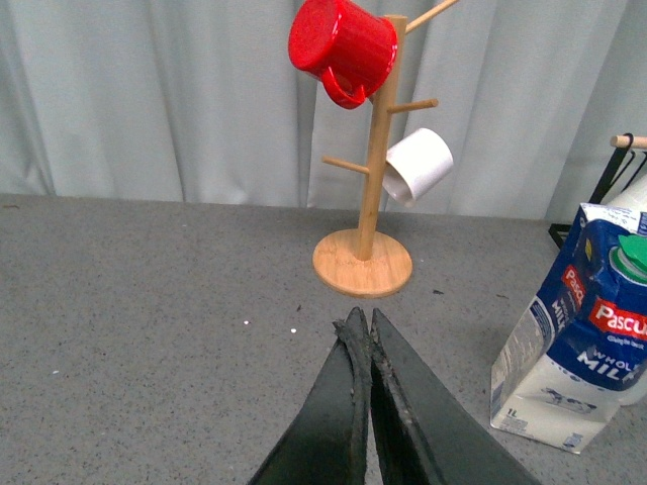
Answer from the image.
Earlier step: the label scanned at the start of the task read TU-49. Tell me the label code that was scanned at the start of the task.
The label code scanned at the start was TU-49.
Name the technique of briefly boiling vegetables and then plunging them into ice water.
Blanching
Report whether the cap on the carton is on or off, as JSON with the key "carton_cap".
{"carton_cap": "on"}
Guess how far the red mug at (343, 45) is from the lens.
The depth is 0.322 m.
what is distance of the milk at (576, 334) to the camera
It's roughly 0.269 m from the lens.
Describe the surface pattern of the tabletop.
Grey with fine dark speckles
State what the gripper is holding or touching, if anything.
The gripper isn't holding anything.
